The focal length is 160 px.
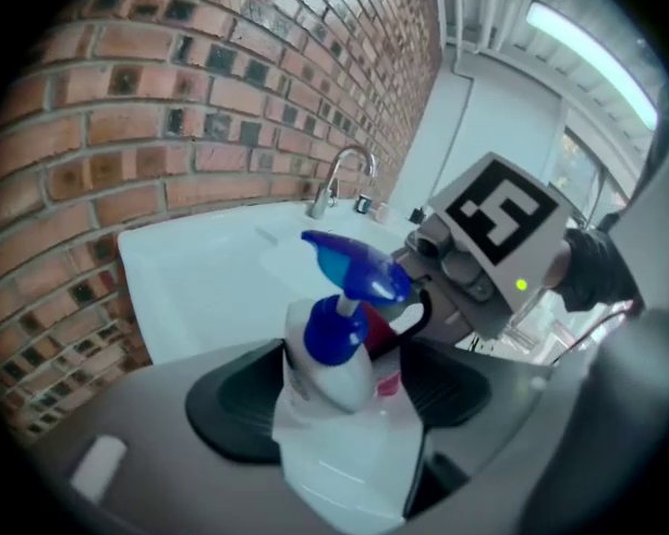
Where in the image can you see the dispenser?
(328, 363)

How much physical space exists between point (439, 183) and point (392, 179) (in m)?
0.486

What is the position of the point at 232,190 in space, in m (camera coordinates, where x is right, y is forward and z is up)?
(-0.224, 0.308, 0.168)

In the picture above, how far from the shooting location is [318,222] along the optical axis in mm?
534

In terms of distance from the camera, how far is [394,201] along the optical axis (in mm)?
1594

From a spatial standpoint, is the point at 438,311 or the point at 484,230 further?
the point at 438,311

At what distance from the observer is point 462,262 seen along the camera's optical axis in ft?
0.307

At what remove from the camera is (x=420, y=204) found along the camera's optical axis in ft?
4.902

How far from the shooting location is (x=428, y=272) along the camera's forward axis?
0.120m

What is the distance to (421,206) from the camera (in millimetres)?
1498

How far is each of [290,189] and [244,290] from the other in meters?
0.348

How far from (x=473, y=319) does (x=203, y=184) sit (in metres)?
0.427

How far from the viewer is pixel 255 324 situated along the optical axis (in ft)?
0.671

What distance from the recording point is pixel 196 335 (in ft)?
0.510

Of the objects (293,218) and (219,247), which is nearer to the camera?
(219,247)

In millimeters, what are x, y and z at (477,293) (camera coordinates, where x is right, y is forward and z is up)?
(92, 85, -17)

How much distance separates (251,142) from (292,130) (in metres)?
0.125

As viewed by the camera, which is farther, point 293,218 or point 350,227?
point 350,227
